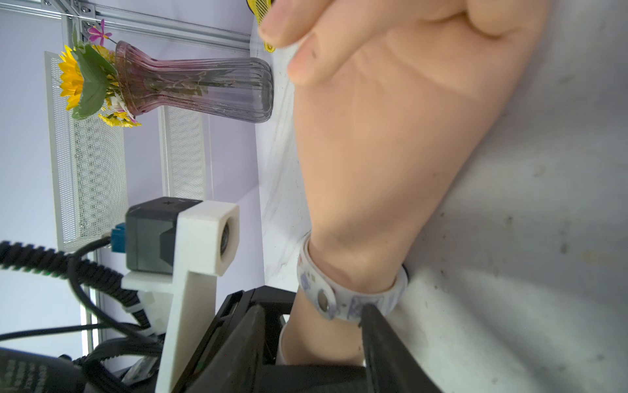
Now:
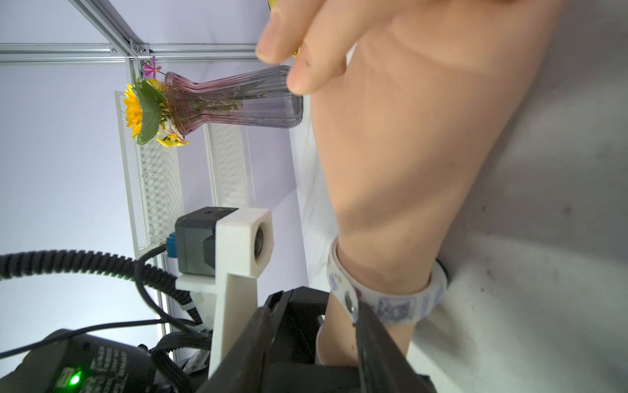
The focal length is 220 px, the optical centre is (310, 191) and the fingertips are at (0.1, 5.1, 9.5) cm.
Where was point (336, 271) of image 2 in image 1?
[309, 269]
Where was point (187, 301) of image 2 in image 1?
[133, 302]
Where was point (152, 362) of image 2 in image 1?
[83, 374]
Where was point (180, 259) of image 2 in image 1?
[130, 254]
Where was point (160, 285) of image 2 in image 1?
[100, 284]
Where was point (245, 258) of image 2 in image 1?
[210, 254]
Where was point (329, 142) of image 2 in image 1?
[312, 141]
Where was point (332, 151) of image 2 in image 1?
[314, 149]
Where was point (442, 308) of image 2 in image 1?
[399, 305]
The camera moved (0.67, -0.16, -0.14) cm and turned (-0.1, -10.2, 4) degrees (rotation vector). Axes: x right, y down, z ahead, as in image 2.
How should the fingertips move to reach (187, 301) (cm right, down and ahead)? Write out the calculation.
In image 1: (133, 302)
Lens distortion: small
Without the rotation = (133, 302) rotated by (0.1, 10.2, -4) degrees = (197, 299)
Parallax in x = 197 - 187 = 10 px
Pixels from centre = 197 - 310 = -113 px
Depth = (focal length * move right - pixels from centre * move ahead) / parallax = (220 * 0.67 - (-113) * (-0.14)) / 10 = (147.4 - 15.82) / 10 = 131.58 / 10 = 13.2 cm
Right of the camera: about -7.4 cm
Down from the camera: about 6.1 cm
From the fingertips = (right, down, depth) - fingertips = (-7.4, 6.1, 13.2) - (0.1, 5.1, 9.5) = (-7.5, 1.0, 3.7) cm
Between the fingers? no
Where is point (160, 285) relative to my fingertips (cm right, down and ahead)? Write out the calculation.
In image 1: (100, 284)
Lens distortion: small
Without the rotation = (100, 284) rotated by (0.1, 10.2, -4) degrees = (170, 283)
Parallax in x = 170 - 160 = 10 px
Pixels from centre = 170 - 310 = -140 px
Depth = (focal length * move right - pixels from centre * move ahead) / parallax = (220 * 0.67 - (-140) * (-0.14)) / 10 = (147.4 - 19.6) / 10 = 127.8 / 10 = 12.8 cm
Right of the camera: about -8.8 cm
Down from the camera: about 5.0 cm
From the fingertips = (right, down, depth) - fingertips = (-8.8, 5.0, 12.8) - (0.1, 5.1, 9.5) = (-8.9, -0.1, 3.3) cm
Between the fingers? no
